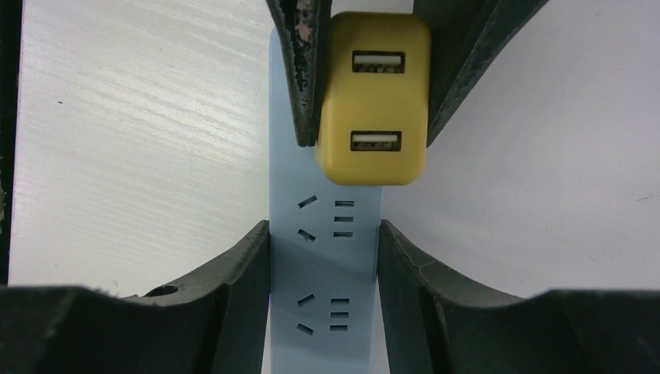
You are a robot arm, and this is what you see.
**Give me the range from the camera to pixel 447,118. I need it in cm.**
It's about 8.4 cm away.

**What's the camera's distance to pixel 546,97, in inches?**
Depth: 6.1 in.

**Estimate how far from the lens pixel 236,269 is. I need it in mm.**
Somewhere near 90 mm.

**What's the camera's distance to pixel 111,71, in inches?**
The depth is 5.6 in.

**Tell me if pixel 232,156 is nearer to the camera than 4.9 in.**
no

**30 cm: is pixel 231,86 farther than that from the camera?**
no

